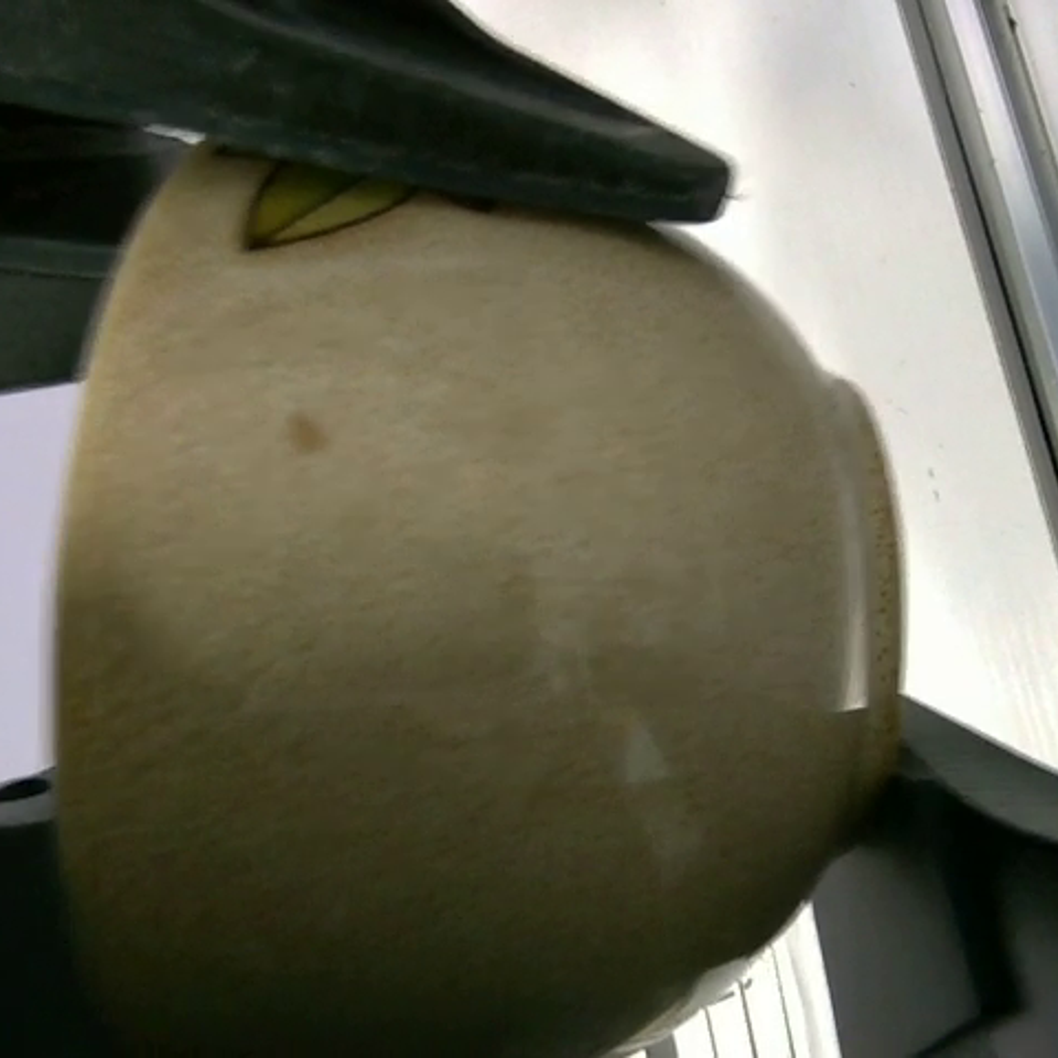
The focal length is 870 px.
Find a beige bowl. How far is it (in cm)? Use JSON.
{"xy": [479, 583], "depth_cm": 6.8}
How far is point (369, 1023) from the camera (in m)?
0.07
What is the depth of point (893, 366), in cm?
30.5
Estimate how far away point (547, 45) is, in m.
0.41
